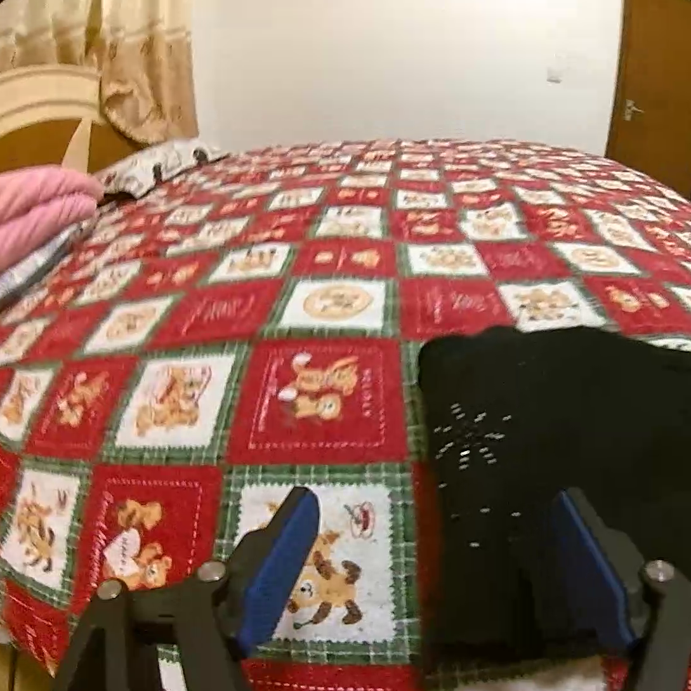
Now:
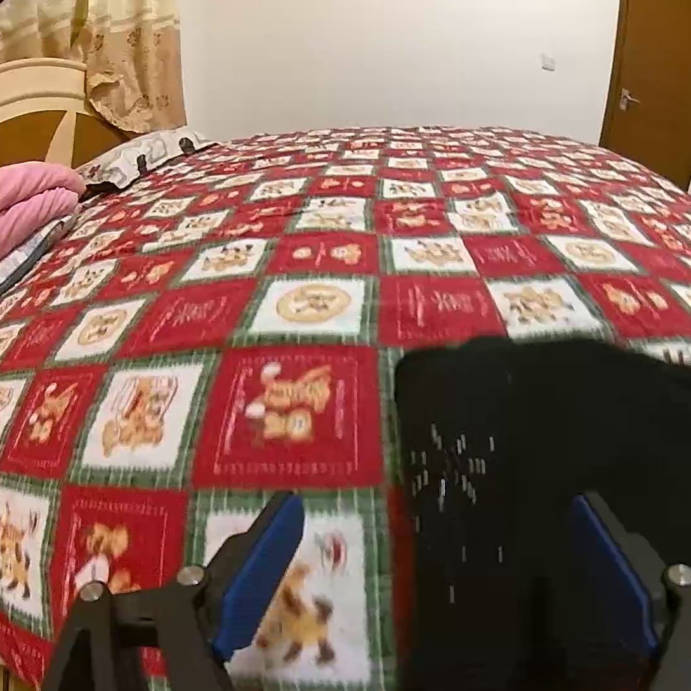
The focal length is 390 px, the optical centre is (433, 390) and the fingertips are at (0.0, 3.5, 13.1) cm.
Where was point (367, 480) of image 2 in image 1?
[393, 455]
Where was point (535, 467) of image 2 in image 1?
[548, 437]
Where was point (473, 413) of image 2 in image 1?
[492, 394]
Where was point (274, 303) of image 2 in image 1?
[301, 301]
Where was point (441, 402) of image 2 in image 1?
[462, 384]
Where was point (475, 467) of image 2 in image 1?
[495, 442]
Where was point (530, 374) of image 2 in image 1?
[543, 360]
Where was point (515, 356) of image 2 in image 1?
[528, 343]
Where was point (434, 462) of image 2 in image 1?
[457, 437]
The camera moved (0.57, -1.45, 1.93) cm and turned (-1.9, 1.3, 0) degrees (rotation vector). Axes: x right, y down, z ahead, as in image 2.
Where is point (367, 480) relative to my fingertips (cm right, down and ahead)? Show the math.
Match in image 1: (393, 455)
Lens distortion: small
Without the rotation = (393, 455) rotated by (1.9, -1.3, 0) degrees = (384, 442)
Disparity in y = 442 − 480 = -38 px
Pixels from centre = 442 − 390 = 52 px
Depth = (focal length × move down − pixels from centre × move ahead) ÷ disparity = (390 × (-1.45) − 52 × 1.93) ÷ (-38) = (-565.5 − 100.36) ÷ (-38) = -665.86 ÷ (-38) = 17.5 cm
Right of the camera = (x − centre x) × depth ÷ focal length = (367 − 433) × 17.5 ÷ 390 = -3.0 cm
Down from the camera = (y − centre y) × depth ÷ focal length = (480 − 390) × 17.5 ÷ 390 = 4.0 cm
From the fingertips = (right, down, depth) − fingertips = (-3.0, 4.0, 17.5) − (0.0, 3.5, 13.1) = (-3.0, 0.5, 4.4) cm
Between the fingers? no
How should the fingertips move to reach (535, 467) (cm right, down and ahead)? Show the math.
Match in image 1: (548, 437)
Lens distortion: small
Without the rotation = (548, 437) rotated by (1.9, -1.3, 0) degrees = (538, 424)
Disparity in y = 424 − 467 = -43 px
Pixels from centre = 424 − 390 = 34 px
Depth = (focal length × move down − pixels from centre × move ahead) ÷ disparity = (390 × (-1.45) − 34 × 1.93) ÷ (-43) = (-565.5 − 65.62) ÷ (-43) = -631.12 ÷ (-43) = 14.7 cm
Right of the camera ≈ 4.0 cm
Down from the camera ≈ 3.0 cm
From the fingertips = (right, down, depth) − fingertips = (4.0, 3.0, 14.7) − (0.0, 3.5, 13.1) = (4.0, -0.5, 1.6) cm
Between the fingers? no
